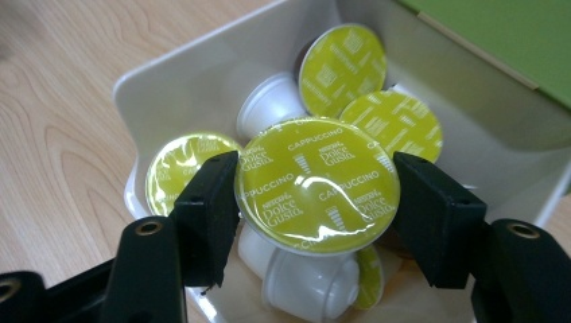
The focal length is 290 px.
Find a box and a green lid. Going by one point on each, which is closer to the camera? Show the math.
Box: at (181, 96), depth ≈ 13.4 cm
Green lid: at (318, 186), depth ≈ 8.3 cm
Depths: 8.3 < 13.4
Closer to the camera: green lid
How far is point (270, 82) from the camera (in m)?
0.170
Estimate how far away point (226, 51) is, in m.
0.134
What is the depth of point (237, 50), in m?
0.138
